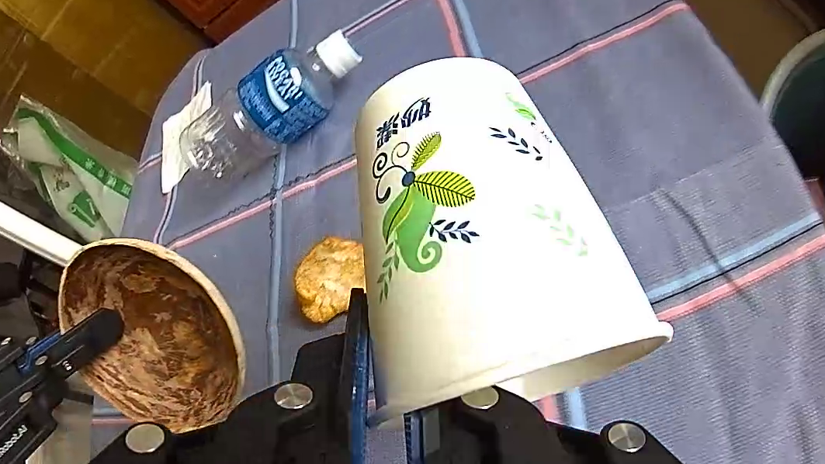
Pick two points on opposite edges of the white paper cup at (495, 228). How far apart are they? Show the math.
Physical span ≈ 6.2 cm
Edges: (363, 244), (604, 215)
Span in the image = √((604 - 363)² + (244 - 215)²) = 243 px
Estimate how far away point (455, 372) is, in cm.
8.5
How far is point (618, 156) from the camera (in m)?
0.225
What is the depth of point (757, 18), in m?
0.625
